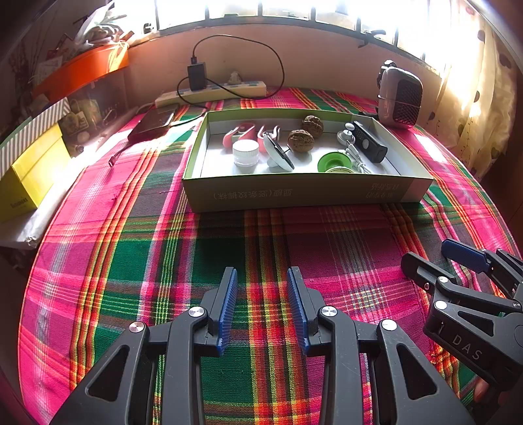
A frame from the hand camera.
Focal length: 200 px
> What's the minimum gripper opening that fits around the white cap at (245,149)?
26 mm.
> If you measured from the camera, would the small heater at (400,87) or the white cap at (245,149) be closer?
The white cap.
